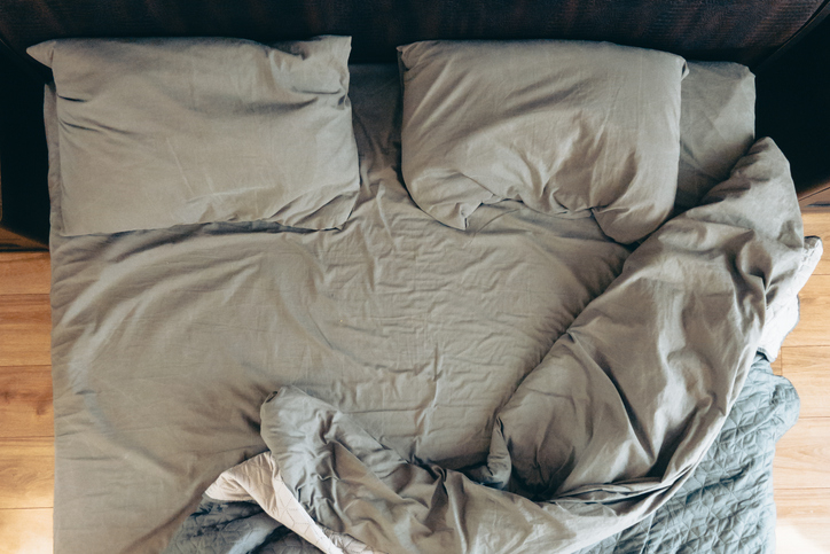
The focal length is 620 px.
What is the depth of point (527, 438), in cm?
137.5
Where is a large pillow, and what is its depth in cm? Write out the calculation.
Pixel: (203, 131)
Edges: (59, 129), (352, 135)
Span in the image = √((352 − 59)² + (135 − 129)²) = 293 px
Physical span ≈ 66.0 cm
Distance from the camera = focal length × physical span / span in the image = 620 × 66.0 / 293 = 139.7 cm
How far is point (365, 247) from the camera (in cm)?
150.1
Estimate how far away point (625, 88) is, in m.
1.41
